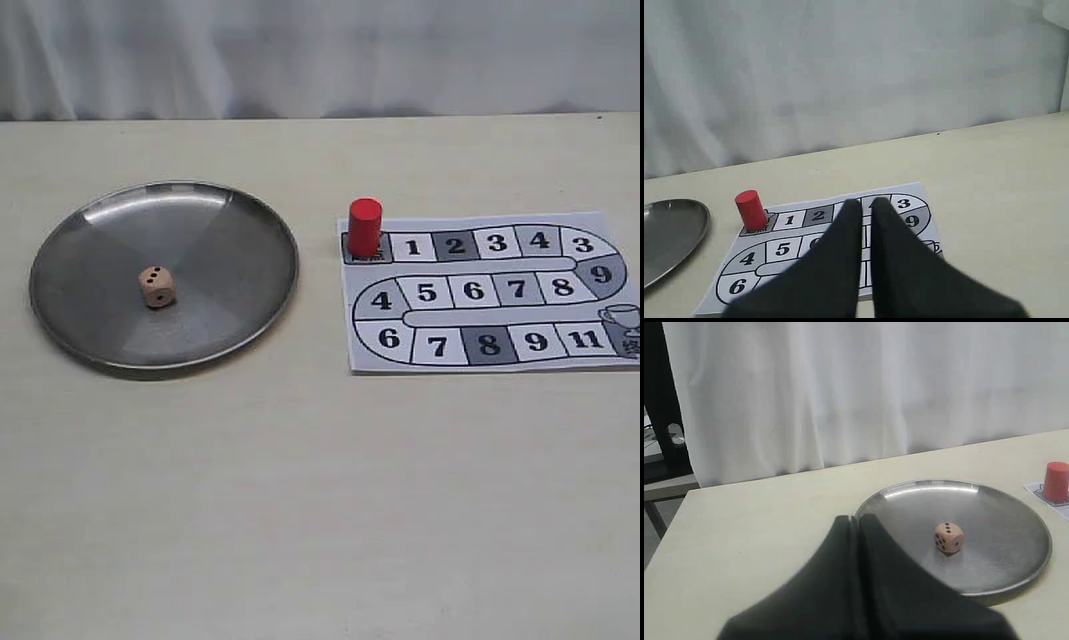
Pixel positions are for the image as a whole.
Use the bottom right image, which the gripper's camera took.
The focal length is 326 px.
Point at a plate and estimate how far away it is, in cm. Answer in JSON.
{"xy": [1003, 520], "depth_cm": 46.2}
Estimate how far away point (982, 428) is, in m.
0.744
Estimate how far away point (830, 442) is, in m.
0.683
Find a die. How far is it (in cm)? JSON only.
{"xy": [949, 536], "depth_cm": 39.9}
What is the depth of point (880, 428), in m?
0.692
